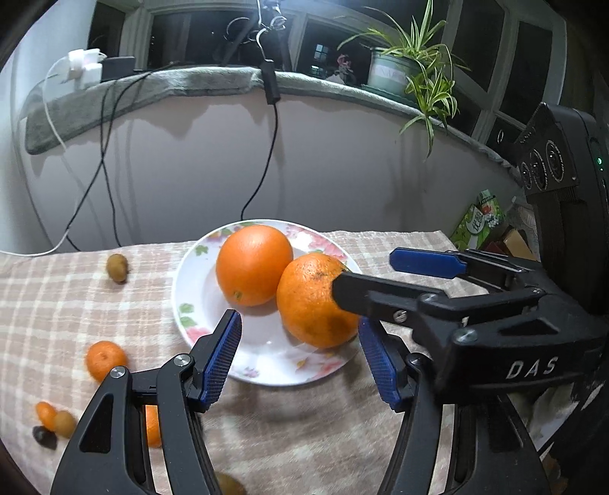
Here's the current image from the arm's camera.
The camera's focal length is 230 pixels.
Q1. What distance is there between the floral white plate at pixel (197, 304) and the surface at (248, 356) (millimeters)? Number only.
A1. 62

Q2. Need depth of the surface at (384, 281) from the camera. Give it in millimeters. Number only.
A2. 96

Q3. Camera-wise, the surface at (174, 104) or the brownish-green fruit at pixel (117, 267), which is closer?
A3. brownish-green fruit at pixel (117, 267)

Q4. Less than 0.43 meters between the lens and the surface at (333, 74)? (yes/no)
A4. No.

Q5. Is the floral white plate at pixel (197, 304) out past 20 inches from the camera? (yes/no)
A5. No.

